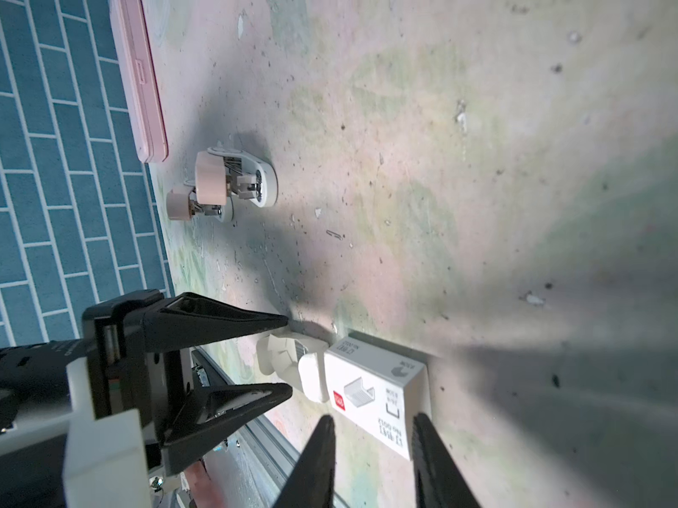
which direction does the stapler at pixel x=234, y=184 need to go to line up with the gripper, right or left as seen in the picture? right
Relative position in the image: is the stapler at pixel x=234, y=184 right or left of the sleeve at pixel x=374, y=396? left
Vertically in the image, from the stapler at pixel x=234, y=184 to the sleeve at pixel x=374, y=396: up or down? down
Would a 6 centimeters advance of the gripper push its fingertips past the spot where they're even with the stapler at pixel x=234, y=184? No.
